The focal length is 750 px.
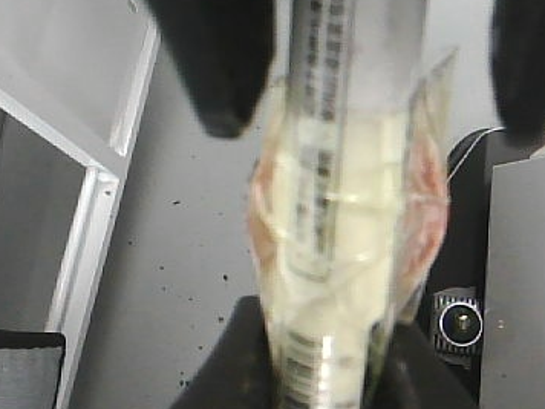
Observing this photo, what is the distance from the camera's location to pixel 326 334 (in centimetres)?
9.4

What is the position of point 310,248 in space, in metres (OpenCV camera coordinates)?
(0.004, 0.005, 0.089)

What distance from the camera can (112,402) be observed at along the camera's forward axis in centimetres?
102.8

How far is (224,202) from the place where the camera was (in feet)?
3.514

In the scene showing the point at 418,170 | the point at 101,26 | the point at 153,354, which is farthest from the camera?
the point at 153,354

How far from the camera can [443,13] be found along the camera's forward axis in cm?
112.1

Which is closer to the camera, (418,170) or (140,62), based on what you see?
(418,170)

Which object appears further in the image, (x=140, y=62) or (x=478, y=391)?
(x=478, y=391)

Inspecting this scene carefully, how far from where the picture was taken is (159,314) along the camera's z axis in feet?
3.435

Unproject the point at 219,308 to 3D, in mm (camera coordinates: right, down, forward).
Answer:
(-70, 140, 1043)

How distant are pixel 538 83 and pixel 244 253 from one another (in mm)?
989

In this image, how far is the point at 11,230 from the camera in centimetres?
109.5

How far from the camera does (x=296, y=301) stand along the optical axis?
0.094 meters

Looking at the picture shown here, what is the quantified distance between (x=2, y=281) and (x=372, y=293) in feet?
3.496

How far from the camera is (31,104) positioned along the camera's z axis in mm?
485

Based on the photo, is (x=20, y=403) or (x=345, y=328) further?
(x=20, y=403)

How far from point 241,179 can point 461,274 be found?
351mm

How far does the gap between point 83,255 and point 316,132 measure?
0.585 metres

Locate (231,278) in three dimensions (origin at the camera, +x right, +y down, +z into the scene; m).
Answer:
(-0.055, 0.100, 1.049)

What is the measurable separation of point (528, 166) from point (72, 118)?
454 millimetres

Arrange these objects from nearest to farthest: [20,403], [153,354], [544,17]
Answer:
[544,17]
[20,403]
[153,354]

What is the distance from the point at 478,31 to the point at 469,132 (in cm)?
16.0

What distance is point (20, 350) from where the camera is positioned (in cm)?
53.3
